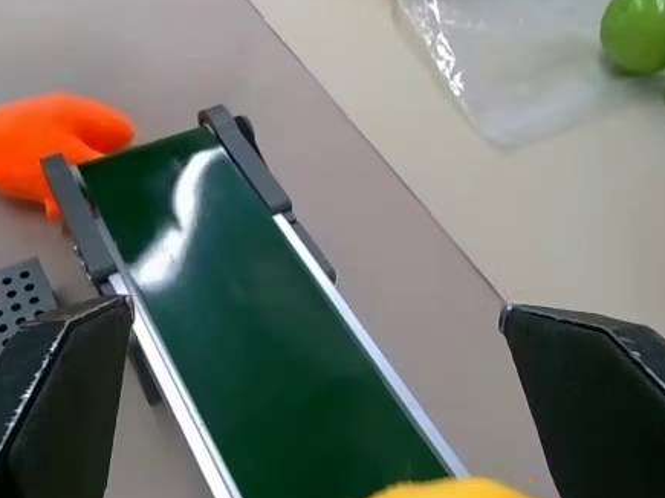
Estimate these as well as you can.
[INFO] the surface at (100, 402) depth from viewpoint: 8 centimeters
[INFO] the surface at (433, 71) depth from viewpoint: 49 centimeters
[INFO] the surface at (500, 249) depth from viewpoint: 39 centimeters
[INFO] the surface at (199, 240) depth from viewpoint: 29 centimeters
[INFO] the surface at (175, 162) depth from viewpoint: 33 centimeters
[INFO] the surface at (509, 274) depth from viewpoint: 38 centimeters
